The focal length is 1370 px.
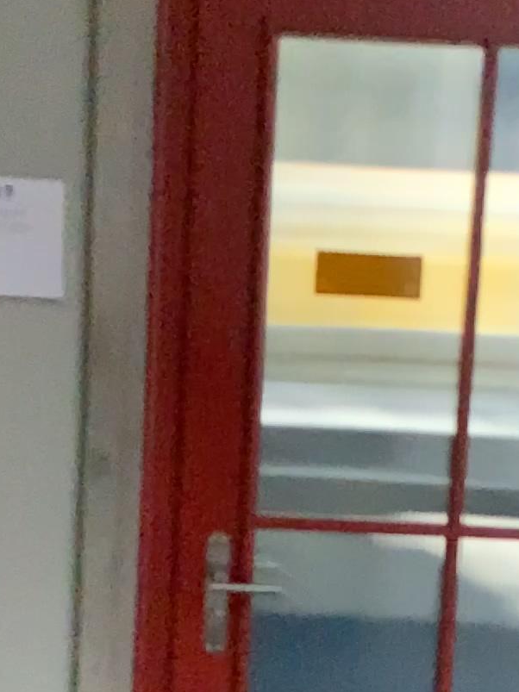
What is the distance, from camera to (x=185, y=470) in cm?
249

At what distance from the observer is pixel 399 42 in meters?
2.41

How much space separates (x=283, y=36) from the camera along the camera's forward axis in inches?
95.0

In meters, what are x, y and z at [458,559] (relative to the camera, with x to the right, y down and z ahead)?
(0.36, 0.39, 2.47)

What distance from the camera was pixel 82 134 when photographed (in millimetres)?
2347

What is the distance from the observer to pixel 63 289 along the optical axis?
238 cm

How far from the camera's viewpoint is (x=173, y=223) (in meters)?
2.44

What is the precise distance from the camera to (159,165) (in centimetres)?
243

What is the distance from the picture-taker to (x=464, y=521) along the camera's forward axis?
246 cm

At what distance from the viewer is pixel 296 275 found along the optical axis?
2.45 m
